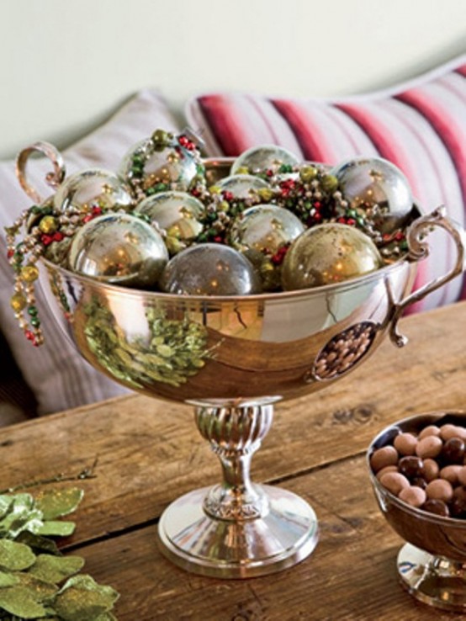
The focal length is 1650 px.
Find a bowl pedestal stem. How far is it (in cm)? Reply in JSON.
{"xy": [237, 505], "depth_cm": 133.3}
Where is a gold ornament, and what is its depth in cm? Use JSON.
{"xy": [328, 257], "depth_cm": 116.8}
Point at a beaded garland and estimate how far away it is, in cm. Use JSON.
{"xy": [217, 220], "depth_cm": 125.8}
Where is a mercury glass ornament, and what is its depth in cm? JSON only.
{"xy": [210, 273], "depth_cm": 114.9}
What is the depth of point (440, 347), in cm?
164.3
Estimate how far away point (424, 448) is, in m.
1.25
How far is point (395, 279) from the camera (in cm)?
120.5
